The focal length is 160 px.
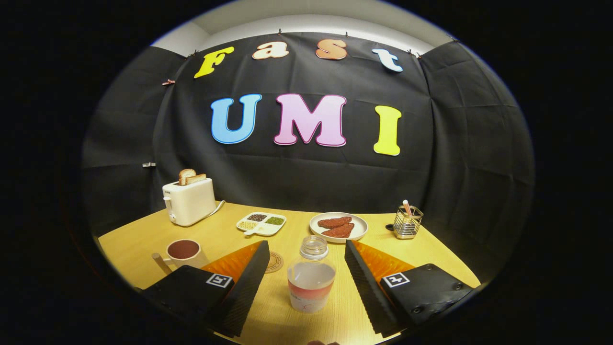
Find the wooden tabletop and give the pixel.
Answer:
[287, 316]

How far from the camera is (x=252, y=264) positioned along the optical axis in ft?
0.302

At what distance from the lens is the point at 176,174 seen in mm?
753

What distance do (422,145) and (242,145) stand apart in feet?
3.167

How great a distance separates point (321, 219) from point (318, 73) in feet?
2.672

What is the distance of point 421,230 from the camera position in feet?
1.423

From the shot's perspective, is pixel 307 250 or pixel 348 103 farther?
pixel 348 103

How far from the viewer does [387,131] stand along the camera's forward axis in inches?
27.16

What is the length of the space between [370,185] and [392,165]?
6.62 inches

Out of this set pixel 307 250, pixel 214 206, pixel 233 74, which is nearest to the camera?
pixel 307 250

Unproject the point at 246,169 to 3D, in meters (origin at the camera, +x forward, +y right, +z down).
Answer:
(0.733, -0.318, -0.054)

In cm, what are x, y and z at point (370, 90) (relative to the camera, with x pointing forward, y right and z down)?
(65.8, 31.5, -53.1)

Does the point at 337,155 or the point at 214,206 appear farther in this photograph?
the point at 337,155

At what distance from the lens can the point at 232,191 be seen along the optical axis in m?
0.754

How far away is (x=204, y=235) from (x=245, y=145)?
51.3cm

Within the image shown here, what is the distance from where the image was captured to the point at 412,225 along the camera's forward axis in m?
0.406

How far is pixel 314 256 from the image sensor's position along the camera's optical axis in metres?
0.153

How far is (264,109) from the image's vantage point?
683 millimetres
